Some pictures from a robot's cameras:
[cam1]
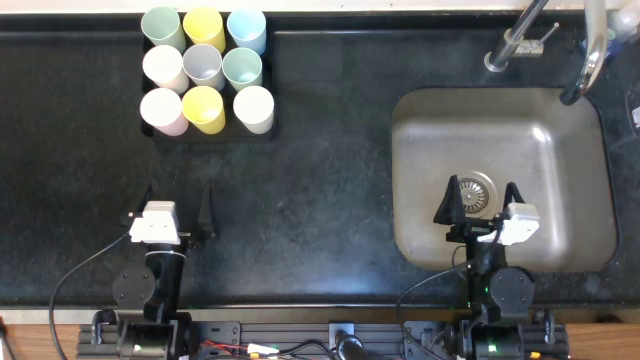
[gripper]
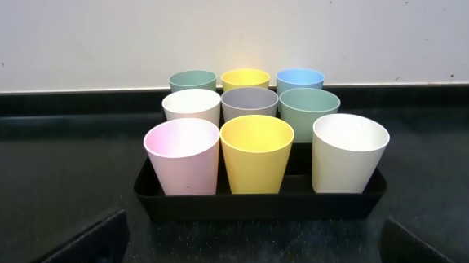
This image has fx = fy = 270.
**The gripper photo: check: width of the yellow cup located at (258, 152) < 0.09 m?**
yep

